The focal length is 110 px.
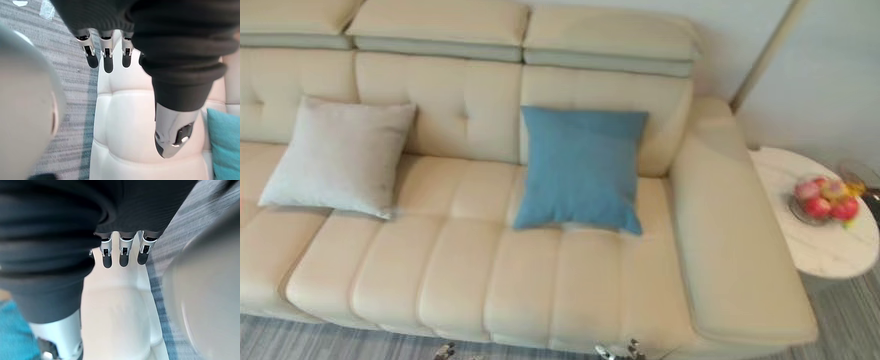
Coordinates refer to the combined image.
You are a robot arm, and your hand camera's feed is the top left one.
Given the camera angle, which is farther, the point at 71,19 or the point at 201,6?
the point at 71,19

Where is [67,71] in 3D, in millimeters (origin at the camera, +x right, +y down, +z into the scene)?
(-278, -107, 567)

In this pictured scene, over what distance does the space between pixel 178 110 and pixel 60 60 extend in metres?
0.62

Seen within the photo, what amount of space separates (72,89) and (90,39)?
1.619 ft

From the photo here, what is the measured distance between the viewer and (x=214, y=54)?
0.163ft

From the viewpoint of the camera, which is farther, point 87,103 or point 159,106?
point 87,103

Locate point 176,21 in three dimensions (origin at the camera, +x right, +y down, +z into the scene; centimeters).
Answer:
(2.1, -2.8, 4.4)

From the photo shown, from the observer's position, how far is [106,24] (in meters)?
0.07

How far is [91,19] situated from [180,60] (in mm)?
55

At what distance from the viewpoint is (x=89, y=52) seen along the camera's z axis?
0.15 meters

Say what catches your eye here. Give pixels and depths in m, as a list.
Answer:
- blue cushion [225,143]: 0.369 m

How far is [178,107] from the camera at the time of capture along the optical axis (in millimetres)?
62

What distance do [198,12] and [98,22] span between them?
53 millimetres

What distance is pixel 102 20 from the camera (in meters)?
0.07

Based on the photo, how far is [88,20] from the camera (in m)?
0.07

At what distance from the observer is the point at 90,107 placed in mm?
608

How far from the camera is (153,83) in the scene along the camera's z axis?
0.220ft
